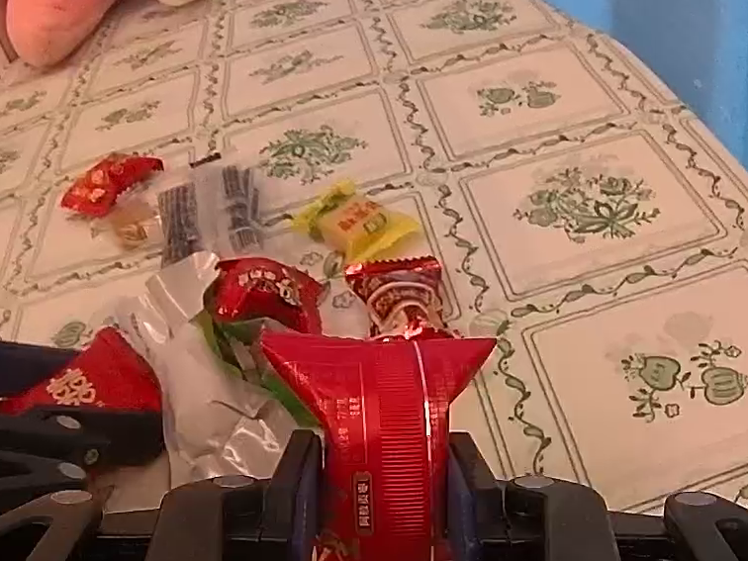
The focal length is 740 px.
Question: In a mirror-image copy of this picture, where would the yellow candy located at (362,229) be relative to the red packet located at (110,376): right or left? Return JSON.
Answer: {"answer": "left"}

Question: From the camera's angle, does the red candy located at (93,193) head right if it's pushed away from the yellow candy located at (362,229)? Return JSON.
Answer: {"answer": "no"}

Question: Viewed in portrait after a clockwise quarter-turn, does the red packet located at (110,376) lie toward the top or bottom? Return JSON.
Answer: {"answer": "top"}

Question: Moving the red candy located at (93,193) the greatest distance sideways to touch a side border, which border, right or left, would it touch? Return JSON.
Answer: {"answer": "right"}

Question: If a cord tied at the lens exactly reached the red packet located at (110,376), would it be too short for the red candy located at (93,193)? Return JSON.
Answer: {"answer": "yes"}

